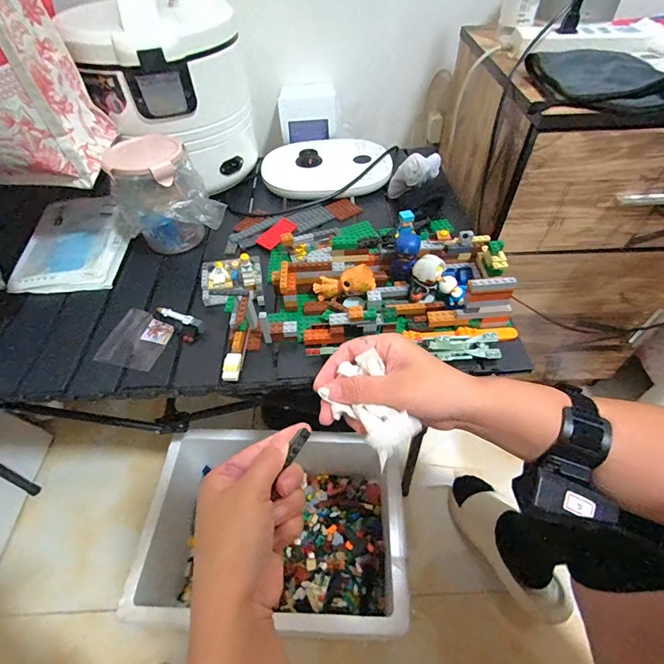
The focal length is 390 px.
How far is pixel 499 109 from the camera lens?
58.2 cm

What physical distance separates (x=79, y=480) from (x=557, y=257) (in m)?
1.039

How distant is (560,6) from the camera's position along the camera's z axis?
698 millimetres

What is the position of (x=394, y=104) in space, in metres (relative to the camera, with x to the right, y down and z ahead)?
(0.145, -0.532, 0.908)

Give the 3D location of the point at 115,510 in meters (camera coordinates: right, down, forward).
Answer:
(-0.446, 0.367, 0.799)

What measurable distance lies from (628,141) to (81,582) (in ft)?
3.708

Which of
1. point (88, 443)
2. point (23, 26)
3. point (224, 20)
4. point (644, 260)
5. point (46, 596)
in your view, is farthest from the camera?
point (88, 443)

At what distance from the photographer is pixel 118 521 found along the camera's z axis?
0.787m

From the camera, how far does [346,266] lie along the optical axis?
518 millimetres

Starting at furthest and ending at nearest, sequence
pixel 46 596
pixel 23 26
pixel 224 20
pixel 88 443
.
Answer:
pixel 88 443 > pixel 46 596 > pixel 224 20 > pixel 23 26

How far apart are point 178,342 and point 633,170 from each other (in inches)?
25.16

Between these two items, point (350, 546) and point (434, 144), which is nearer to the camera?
point (350, 546)

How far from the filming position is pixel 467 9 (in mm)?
714

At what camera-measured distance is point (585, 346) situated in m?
0.822

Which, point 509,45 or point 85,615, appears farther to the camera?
point 85,615

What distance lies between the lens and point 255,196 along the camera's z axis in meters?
0.707

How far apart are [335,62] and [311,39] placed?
2.61 inches

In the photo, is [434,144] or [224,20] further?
[434,144]

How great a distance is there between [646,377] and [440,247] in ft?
2.254

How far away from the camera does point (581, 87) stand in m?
0.486

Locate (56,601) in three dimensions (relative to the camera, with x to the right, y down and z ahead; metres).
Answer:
(-0.512, 0.499, 0.722)

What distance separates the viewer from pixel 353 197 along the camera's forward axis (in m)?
0.682

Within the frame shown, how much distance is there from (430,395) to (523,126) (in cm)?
41.0
